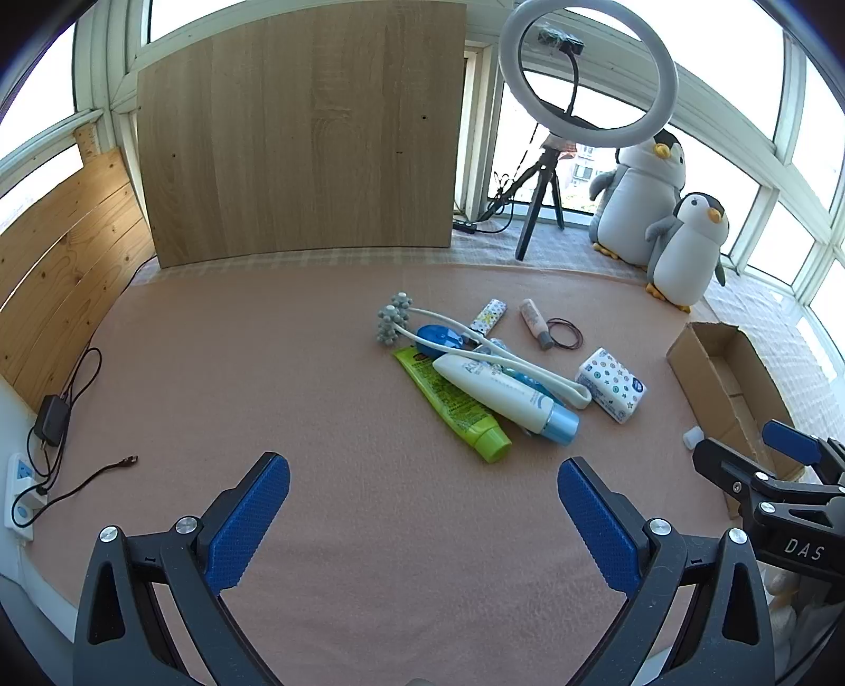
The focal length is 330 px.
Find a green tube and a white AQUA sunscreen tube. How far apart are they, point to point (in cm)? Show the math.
Green tube: at (470, 420), depth ≈ 27.8 cm
White AQUA sunscreen tube: at (488, 384), depth ≈ 28.3 cm
Gap across the image ≈ 3.5 cm
Depth gap = 28.3 − 27.8 = 0.5 cm
Total distance = √(gap across the image² + depth gap²) = √(3.5² + 0.5²) = 3.5 cm
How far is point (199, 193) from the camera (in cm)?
38.8
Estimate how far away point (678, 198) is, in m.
0.417
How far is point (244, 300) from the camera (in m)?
0.400
